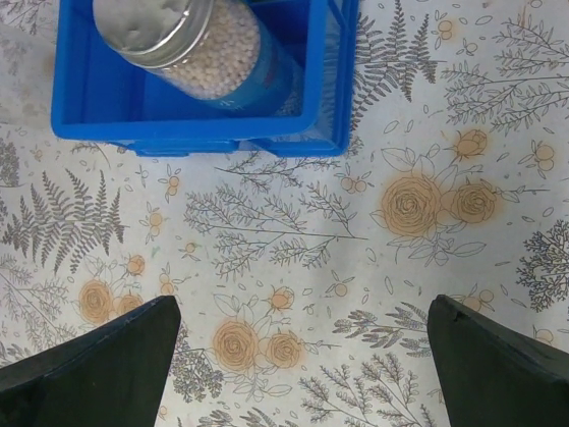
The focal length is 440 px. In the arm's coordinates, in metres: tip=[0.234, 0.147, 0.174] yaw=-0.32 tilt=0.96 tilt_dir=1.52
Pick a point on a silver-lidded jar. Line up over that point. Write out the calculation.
Silver-lidded jar: at (198, 41)
Going straight down, the gripper lands at: (389, 285)
Offset right in the picture ≈ -0.059 m
Offset up in the picture ≈ 0.115 m
Picture right, in the arm's axes = (cos(yaw), sin(yaw)) = (cos(-0.32), sin(-0.32)) = (0.949, -0.315)
Picture up, in the arm's axes = (-sin(yaw), cos(yaw)) = (0.315, 0.949)
Move = offset right · picture right + offset up · picture up = -0.059 · (0.949, -0.315) + 0.115 · (0.315, 0.949) = (-0.020, 0.128) m
New position = tip + move = (0.234, 0.147) + (-0.020, 0.128) = (0.214, 0.275) m
Distance to move = √((-0.020)² + 0.128²) = 0.130 m
Lined up before moving (within 0.02 m)? 0.130 ≥ 0.02, so no
